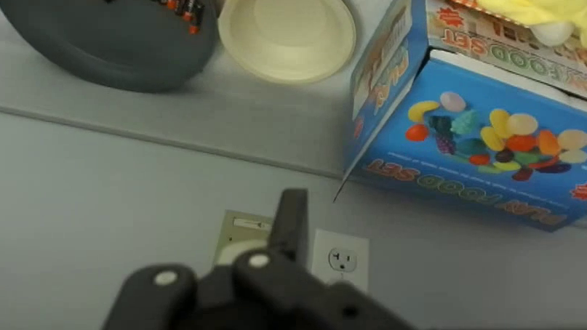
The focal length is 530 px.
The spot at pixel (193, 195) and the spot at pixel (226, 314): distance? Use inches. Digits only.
21.4
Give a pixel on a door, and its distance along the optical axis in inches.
Door not found.
